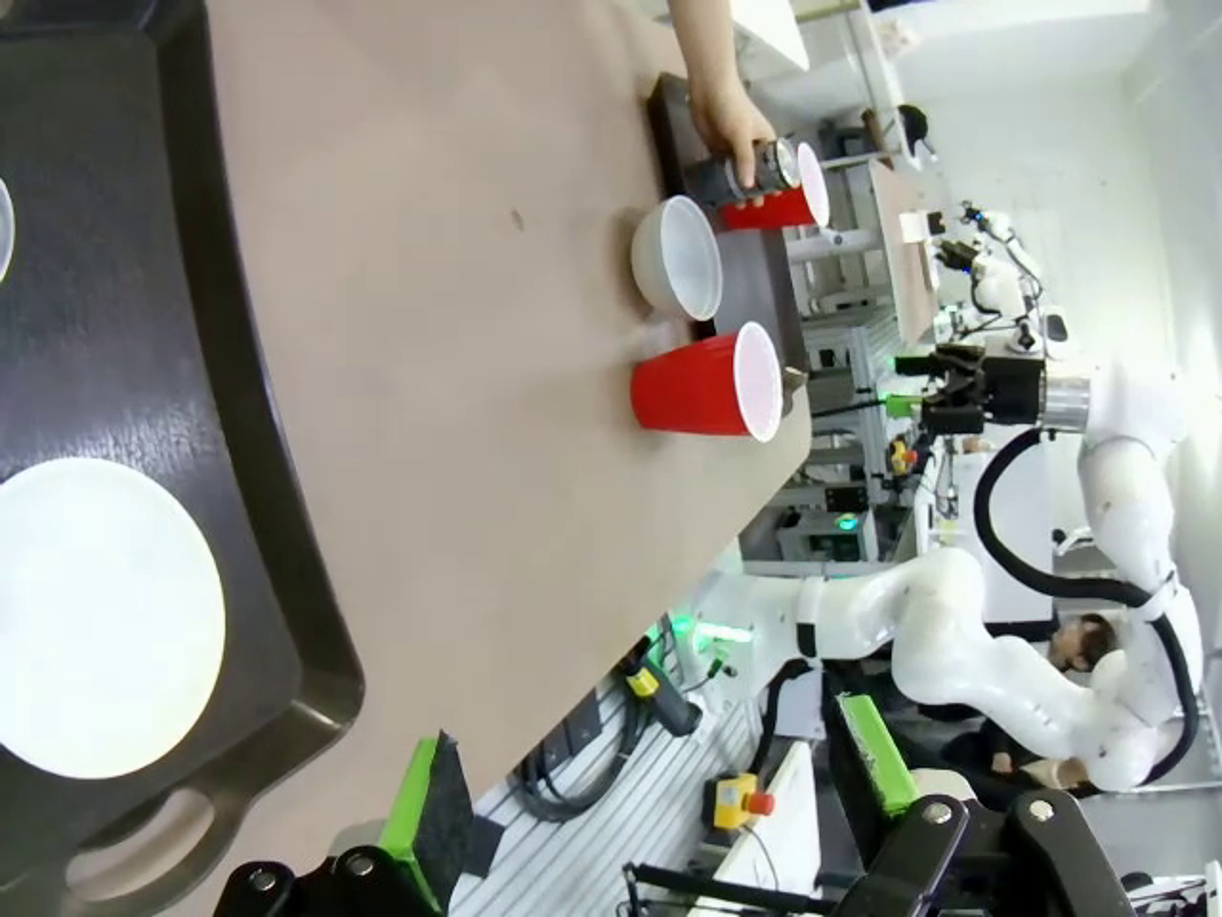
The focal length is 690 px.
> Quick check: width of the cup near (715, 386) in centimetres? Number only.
8
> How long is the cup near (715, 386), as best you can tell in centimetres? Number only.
13
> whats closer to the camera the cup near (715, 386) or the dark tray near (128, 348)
dark tray
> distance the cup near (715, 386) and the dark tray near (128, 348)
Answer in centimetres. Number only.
41
